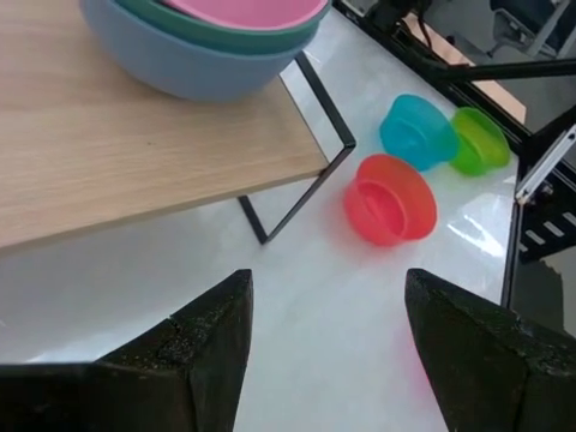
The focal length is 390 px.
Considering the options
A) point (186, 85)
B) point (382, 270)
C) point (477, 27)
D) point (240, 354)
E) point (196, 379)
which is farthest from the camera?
point (477, 27)

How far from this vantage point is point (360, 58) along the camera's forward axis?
25.79 inches

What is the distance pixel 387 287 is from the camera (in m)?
0.462

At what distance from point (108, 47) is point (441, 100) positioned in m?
0.629

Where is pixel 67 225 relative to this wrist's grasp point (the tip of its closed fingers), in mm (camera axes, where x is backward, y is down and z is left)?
(-91, -16, 125)

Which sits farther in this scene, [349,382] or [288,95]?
[349,382]

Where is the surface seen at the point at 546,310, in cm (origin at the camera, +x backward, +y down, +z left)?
(-204.0, 50.6, -139.1)

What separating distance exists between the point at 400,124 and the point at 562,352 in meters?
0.536

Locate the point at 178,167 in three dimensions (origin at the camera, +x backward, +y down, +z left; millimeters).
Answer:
(-242, -30, 68)

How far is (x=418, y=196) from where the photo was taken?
1.672 ft

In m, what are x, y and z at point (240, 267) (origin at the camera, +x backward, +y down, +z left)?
(-0.393, 0.051, 0.048)

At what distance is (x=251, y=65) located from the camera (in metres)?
0.219

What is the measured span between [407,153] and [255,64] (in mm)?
395

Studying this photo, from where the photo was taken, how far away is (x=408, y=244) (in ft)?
1.671

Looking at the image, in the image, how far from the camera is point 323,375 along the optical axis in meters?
0.379

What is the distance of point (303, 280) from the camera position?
0.417 m

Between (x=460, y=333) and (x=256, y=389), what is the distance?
30.7 cm

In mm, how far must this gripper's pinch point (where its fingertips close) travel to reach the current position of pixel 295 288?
305

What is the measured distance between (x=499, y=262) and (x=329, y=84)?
0.372 m

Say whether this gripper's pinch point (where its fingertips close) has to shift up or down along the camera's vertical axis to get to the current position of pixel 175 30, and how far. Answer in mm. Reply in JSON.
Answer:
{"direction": "up", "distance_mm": 112}

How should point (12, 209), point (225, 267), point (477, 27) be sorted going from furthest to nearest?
point (477, 27), point (225, 267), point (12, 209)

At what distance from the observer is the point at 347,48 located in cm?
65.0

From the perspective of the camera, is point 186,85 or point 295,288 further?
point 295,288

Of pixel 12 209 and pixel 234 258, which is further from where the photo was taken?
pixel 234 258

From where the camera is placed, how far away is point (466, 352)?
75 mm

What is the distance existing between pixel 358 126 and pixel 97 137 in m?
0.416

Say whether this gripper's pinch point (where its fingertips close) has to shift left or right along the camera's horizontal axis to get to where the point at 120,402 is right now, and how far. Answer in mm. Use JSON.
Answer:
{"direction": "left", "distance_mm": 30}
